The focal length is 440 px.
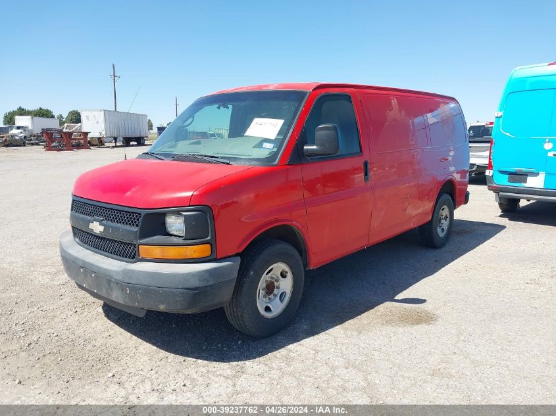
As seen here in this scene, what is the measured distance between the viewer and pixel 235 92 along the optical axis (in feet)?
15.0

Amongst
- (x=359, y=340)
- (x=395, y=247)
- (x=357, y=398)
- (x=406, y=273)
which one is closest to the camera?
(x=357, y=398)

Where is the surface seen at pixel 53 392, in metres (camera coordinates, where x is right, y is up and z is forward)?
(-1.51, -1.24, 2.97)

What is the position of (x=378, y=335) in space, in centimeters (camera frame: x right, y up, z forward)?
(85, -108, 374)

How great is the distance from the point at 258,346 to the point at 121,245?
4.43ft

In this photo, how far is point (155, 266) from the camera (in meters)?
3.14

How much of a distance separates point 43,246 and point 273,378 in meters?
4.66

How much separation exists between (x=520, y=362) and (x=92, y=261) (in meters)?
3.35

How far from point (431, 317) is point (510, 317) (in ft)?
2.40

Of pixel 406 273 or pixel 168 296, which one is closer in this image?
pixel 168 296

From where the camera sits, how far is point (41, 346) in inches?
141

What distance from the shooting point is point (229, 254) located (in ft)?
10.7

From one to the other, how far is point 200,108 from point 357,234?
7.01 feet

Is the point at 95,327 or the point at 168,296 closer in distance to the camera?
the point at 168,296

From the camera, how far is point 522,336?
3719 mm

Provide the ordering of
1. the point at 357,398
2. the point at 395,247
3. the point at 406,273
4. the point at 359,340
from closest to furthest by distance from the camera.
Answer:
1. the point at 357,398
2. the point at 359,340
3. the point at 406,273
4. the point at 395,247

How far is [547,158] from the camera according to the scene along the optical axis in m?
7.66

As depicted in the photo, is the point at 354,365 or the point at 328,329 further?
the point at 328,329

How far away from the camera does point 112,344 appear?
362cm

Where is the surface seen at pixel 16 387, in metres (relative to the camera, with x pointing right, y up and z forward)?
(-1.79, -1.23, 3.03)

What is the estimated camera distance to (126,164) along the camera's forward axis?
4082 millimetres

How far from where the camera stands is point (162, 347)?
3.57m

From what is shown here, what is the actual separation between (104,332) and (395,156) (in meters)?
3.50
